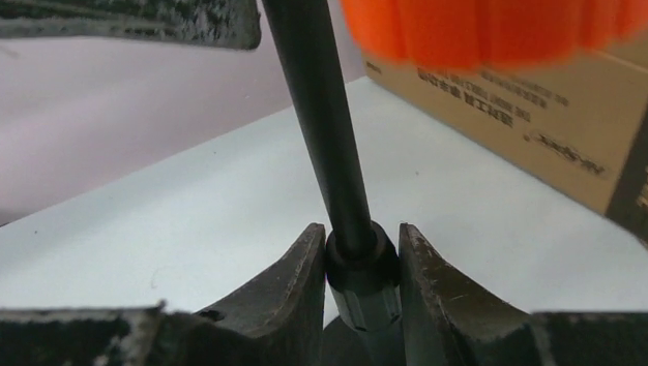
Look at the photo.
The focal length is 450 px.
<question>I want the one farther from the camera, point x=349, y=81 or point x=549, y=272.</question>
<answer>point x=349, y=81</answer>
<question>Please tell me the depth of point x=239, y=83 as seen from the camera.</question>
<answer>about 47 centimeters</answer>
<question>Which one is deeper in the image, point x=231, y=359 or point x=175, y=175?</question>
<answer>point x=175, y=175</answer>
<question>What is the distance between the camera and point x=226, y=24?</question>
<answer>about 8 centimeters</answer>
